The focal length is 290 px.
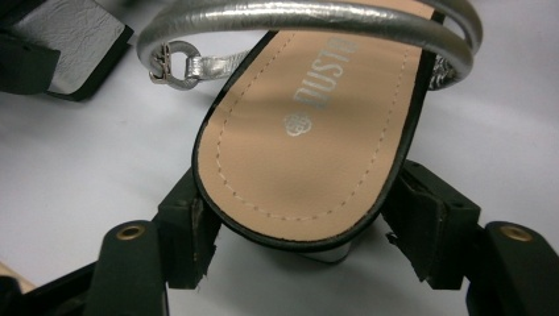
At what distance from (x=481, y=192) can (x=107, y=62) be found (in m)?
0.190

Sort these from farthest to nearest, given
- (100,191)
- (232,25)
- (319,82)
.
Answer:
(100,191), (319,82), (232,25)

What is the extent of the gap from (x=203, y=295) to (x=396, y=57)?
0.107m

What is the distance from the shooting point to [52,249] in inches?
4.81

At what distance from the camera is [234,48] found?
157 millimetres

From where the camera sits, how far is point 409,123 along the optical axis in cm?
7.3

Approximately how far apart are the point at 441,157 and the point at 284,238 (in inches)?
3.63

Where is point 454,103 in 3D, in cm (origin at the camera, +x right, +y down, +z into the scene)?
(8.1, -2.5, 13.2)

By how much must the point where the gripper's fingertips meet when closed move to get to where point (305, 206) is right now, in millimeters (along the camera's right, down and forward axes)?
(-3, 5, -46)

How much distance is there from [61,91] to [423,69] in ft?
0.526

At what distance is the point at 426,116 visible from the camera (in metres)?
0.131

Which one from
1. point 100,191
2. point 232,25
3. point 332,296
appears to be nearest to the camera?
point 232,25

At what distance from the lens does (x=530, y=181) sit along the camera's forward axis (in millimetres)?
115

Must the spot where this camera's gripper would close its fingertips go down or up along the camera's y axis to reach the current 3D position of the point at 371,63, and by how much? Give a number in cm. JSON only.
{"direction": "up", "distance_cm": 3.4}

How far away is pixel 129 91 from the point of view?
152 millimetres

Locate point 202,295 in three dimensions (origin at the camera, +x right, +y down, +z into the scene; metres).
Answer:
(-0.029, 0.053, 0.110)

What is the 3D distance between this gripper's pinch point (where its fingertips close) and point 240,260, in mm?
42

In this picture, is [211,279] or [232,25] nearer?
[232,25]

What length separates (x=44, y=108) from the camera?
153mm

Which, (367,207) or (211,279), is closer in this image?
(367,207)

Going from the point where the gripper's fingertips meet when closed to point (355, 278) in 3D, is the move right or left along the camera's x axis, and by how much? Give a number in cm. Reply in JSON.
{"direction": "right", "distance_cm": 2.0}

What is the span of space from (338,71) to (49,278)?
0.139 m

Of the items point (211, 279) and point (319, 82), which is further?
point (211, 279)

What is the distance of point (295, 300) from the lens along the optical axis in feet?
0.349

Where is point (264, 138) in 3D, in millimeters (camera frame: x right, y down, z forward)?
(-4, -5, 76)

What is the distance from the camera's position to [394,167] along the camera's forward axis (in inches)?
2.70
